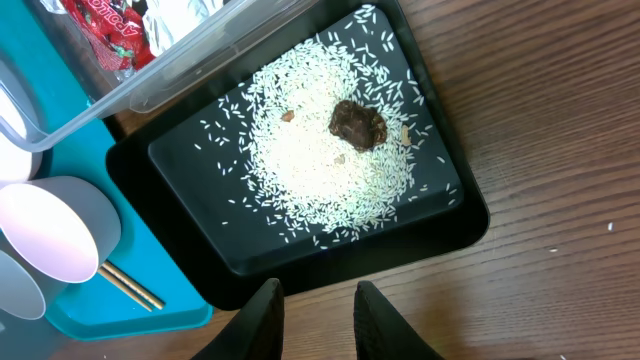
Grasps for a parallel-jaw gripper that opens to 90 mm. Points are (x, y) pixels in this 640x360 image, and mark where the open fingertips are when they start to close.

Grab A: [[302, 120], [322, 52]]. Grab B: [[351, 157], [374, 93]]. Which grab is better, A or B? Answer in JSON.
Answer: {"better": "B", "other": "misses"}

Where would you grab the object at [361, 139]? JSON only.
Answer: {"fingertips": [[347, 152], [369, 95]]}

